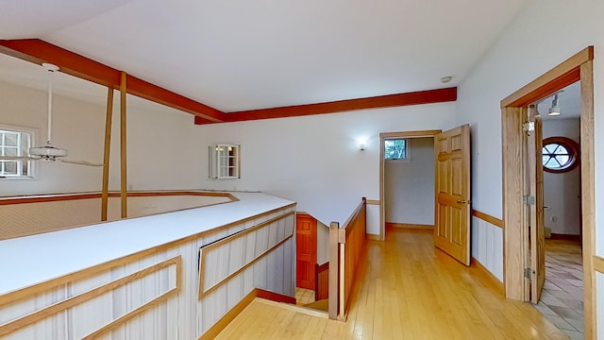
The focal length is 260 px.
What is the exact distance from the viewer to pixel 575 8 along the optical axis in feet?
5.53

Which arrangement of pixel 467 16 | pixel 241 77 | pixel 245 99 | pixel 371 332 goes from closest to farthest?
pixel 371 332
pixel 467 16
pixel 241 77
pixel 245 99

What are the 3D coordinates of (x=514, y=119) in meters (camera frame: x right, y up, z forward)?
(2.06, 0.49, 2.54)

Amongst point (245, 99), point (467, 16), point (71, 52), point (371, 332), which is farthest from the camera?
point (245, 99)

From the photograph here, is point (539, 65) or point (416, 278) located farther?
point (416, 278)

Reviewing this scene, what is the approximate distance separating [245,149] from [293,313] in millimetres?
4267

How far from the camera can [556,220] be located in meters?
5.11

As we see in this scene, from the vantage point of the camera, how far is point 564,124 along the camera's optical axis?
516cm

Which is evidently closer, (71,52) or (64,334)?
(64,334)

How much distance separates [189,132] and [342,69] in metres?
4.41

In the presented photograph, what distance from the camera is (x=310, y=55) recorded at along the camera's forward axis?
3.14 metres

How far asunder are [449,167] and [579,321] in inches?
84.9

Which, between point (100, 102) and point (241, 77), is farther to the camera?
point (100, 102)

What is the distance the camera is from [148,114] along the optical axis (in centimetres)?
593

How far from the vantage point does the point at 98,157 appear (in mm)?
5266

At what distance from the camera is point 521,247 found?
2455mm

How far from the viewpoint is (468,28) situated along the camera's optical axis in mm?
2578

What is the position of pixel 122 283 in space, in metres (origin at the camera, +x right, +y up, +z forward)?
(-0.87, -0.55, 1.28)

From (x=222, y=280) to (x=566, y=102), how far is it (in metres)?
5.48

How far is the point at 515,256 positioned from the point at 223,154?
5.57 meters

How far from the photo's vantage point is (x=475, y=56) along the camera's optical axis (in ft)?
10.4

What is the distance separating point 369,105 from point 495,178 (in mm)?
2536

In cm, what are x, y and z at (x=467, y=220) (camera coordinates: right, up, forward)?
(211, -64, 336)
